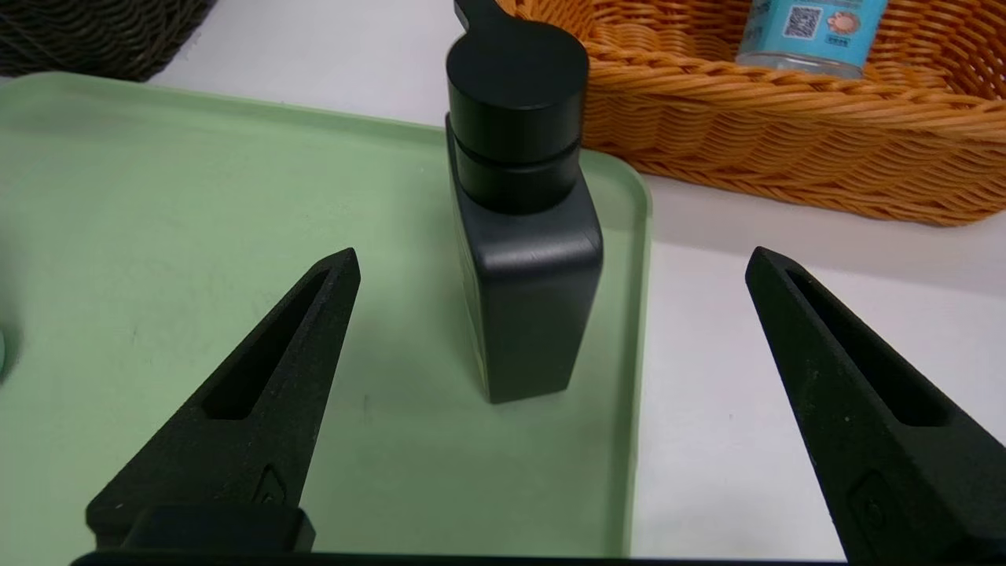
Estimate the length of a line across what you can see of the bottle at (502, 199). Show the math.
True size ≈ 3.6 cm
Endpoints: (454, 203), (588, 192)
Apparent size = √((588 − 454)² + (203 − 192)²) = 134 px
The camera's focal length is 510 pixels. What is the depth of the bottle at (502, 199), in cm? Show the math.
Distance from the camera = focal length × true size / apparent size = 510 × 3.6 / 134 = 13.7 cm
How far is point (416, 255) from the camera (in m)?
0.252
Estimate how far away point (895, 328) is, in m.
0.237
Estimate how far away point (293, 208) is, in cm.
26.6
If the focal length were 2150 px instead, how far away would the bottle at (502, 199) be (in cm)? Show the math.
Distance from the camera = focal length × true size / apparent size = 2150 × 3.6 / 134 = 57.8 cm
